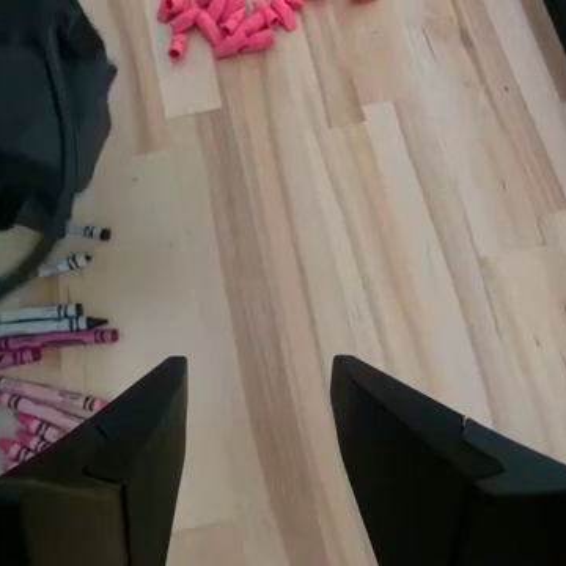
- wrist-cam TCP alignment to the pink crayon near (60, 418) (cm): 10.4 to the left; 12.7 down
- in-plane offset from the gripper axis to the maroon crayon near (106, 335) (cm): 7.9 to the left; 8.5 down
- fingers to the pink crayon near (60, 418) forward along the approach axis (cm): 16.3
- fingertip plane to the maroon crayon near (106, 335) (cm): 19.1
